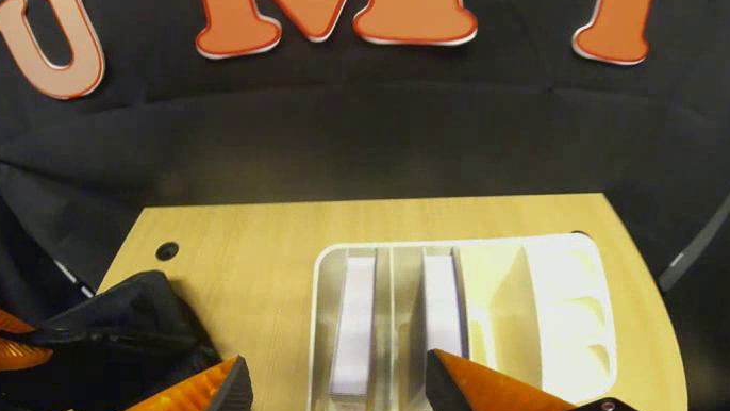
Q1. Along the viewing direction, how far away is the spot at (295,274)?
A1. About 57.6 centimetres.

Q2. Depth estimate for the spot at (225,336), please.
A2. About 47.5 centimetres.

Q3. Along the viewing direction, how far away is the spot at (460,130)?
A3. About 53.7 centimetres.

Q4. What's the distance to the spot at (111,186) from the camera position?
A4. About 63.1 centimetres.

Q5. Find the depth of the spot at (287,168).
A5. About 61.3 centimetres.

